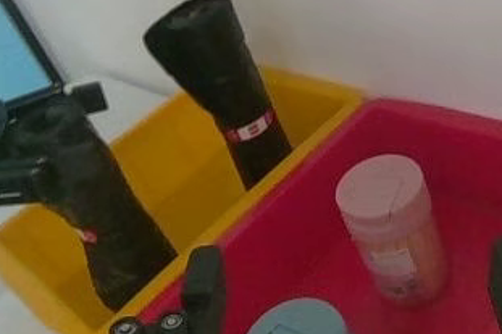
<question>I'm wondering whether the pink-lid jar is less wide than 90mm.</question>
<answer>Yes.</answer>
<question>Whats the length of the pink-lid jar
A rough figure will do.</question>
<answer>It comes to about 87mm.</answer>
